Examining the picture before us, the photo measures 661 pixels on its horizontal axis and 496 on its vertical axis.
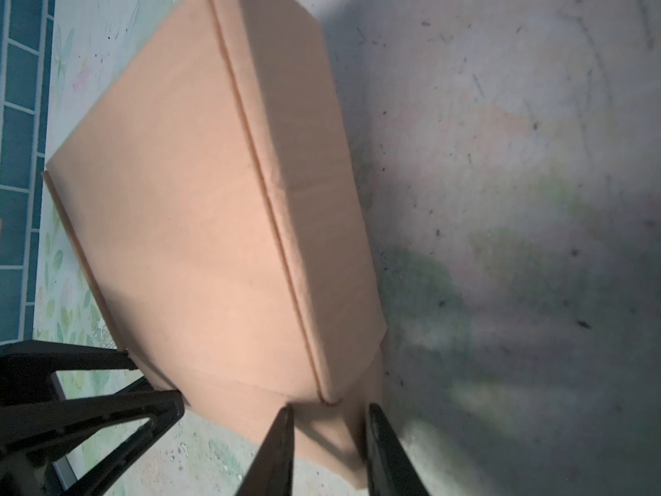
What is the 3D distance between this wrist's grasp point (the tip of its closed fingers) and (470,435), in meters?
0.050

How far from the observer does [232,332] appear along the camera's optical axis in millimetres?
99

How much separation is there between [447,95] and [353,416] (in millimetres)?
109

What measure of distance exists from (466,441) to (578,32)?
123mm

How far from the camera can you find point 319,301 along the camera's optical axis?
3.10 inches

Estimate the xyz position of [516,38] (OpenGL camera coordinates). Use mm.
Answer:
(60, 63, -94)

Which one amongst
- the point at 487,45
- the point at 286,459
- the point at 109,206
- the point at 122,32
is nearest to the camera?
the point at 286,459

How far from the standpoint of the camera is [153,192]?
104 millimetres

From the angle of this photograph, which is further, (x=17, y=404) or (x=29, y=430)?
(x=17, y=404)

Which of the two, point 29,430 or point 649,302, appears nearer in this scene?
point 649,302

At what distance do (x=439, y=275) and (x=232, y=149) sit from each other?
0.257 ft

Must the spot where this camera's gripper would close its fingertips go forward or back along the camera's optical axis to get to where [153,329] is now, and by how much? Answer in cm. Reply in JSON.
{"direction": "forward", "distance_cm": 5.3}

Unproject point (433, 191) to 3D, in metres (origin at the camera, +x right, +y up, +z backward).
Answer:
(0.038, 0.019, -0.105)

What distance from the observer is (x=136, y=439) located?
0.431 ft

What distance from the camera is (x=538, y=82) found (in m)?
0.090

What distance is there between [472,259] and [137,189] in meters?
0.129

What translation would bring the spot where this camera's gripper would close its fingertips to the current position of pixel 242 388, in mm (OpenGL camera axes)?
(-33, 1, -17)

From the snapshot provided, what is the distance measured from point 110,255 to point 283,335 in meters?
0.127

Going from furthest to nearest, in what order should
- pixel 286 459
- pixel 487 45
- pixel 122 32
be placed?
pixel 122 32 → pixel 487 45 → pixel 286 459

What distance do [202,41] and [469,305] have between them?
105 mm

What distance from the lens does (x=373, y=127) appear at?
12.0 centimetres

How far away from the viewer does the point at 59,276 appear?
383 millimetres

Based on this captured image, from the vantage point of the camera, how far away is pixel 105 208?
13.6 cm

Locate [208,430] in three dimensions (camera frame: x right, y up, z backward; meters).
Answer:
(-0.079, -0.110, -0.174)

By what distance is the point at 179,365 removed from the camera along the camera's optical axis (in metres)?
0.138

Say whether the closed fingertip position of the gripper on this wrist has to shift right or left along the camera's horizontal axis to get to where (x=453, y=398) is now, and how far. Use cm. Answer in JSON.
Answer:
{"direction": "right", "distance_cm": 4.5}

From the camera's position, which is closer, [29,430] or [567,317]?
[567,317]
